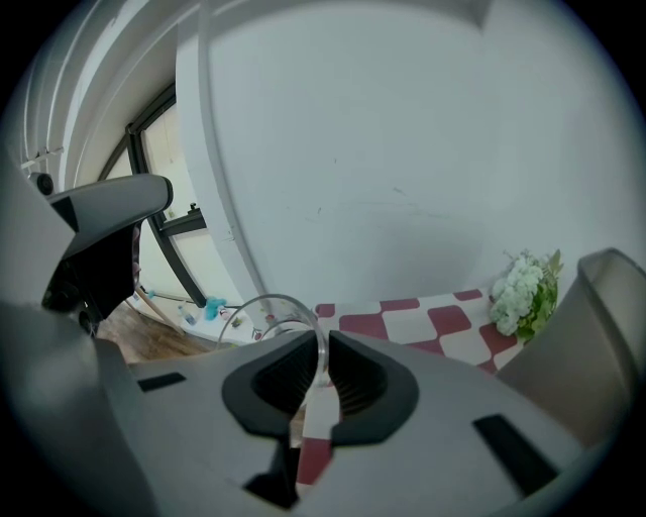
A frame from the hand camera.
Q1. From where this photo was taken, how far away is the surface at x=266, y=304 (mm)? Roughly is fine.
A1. ~124 mm.

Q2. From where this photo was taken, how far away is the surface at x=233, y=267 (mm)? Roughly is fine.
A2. ~518 mm.

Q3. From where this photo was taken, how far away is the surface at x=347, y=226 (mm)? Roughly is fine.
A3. ~454 mm.

